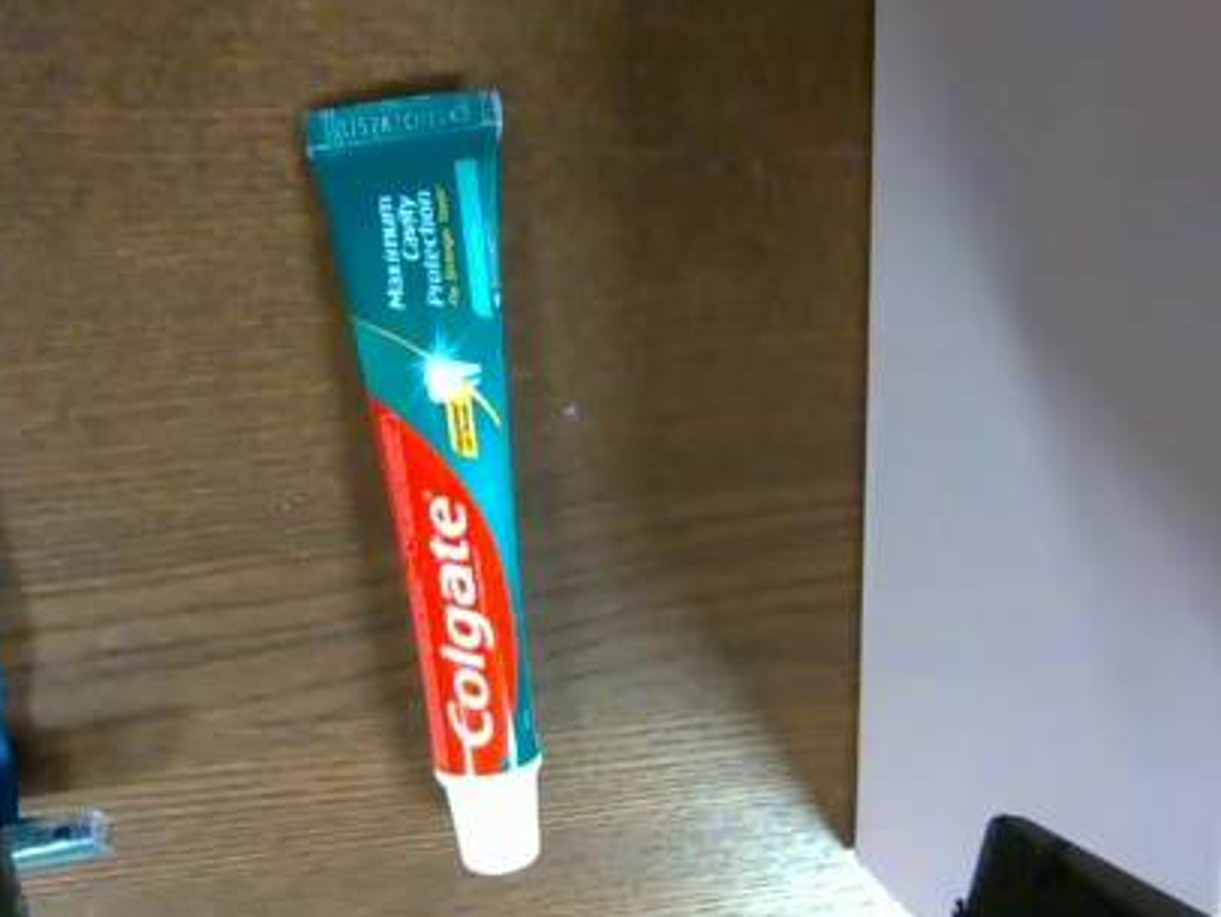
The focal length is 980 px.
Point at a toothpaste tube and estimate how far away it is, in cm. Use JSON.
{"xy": [398, 151], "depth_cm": 17.0}
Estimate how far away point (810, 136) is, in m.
0.192
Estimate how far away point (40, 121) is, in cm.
16.6
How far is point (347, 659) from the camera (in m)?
0.197
